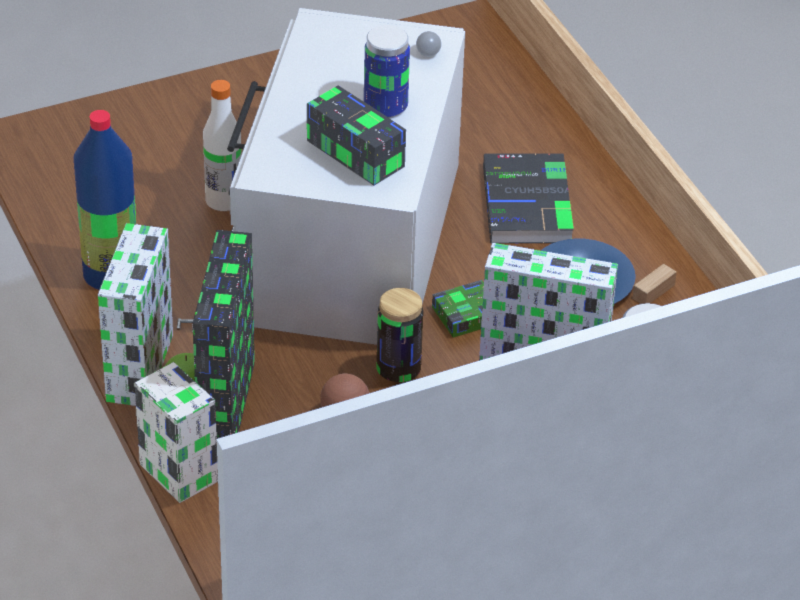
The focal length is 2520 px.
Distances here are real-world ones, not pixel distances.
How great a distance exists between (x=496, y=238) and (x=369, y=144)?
43.5 centimetres

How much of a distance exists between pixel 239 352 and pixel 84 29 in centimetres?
251.6

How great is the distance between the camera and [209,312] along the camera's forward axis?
3494 mm

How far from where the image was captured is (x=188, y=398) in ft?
11.501

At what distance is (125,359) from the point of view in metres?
3.663

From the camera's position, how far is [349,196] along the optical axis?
3.668 m

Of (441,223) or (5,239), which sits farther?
(5,239)

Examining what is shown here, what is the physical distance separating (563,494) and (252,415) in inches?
20.68

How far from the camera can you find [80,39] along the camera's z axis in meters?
5.937

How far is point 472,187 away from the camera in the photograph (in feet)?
13.501

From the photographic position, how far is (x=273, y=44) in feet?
19.490

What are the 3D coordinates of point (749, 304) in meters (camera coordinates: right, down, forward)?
(0.465, 0.006, 3.354)

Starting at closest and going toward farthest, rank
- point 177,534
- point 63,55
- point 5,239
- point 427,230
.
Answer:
point 177,534
point 427,230
point 5,239
point 63,55

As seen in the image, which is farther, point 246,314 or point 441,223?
point 441,223

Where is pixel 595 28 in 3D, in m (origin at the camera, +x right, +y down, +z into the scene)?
(0.467, -0.648, 6.018)

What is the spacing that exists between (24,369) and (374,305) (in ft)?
4.993

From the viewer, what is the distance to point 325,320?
3.821 m

